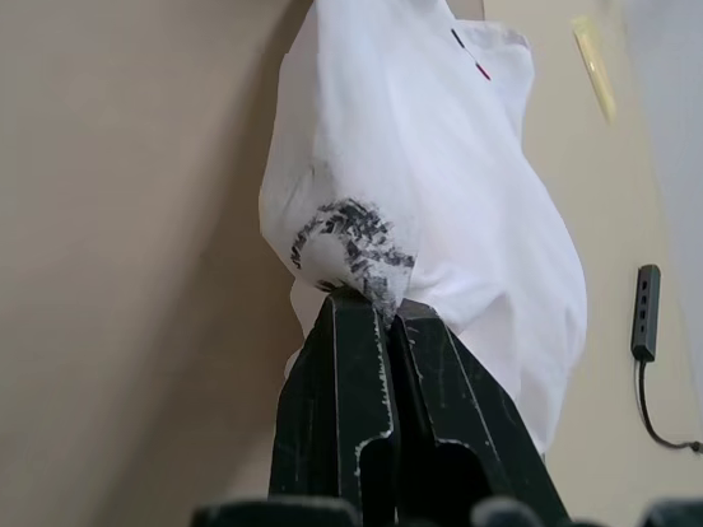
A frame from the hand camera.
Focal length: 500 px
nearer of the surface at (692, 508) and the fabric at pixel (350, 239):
The surface at (692, 508)
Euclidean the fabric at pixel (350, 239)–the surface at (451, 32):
19.7 cm
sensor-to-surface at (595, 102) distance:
53.7 cm
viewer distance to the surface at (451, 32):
24.1 cm
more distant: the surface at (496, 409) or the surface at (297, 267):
The surface at (297, 267)
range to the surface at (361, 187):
8.5 cm
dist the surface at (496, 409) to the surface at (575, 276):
16.3 cm
